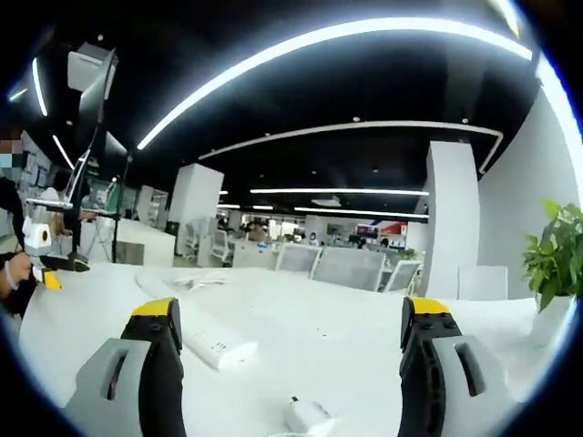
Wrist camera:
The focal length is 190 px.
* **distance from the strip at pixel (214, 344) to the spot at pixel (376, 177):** 4.38 meters
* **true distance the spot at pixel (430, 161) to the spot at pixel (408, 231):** 2.53 meters
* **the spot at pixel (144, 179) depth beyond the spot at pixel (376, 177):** 0.74 meters
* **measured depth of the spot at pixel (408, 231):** 4.34 meters
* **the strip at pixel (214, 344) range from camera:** 0.24 meters
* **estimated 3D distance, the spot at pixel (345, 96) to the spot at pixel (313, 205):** 3.23 meters
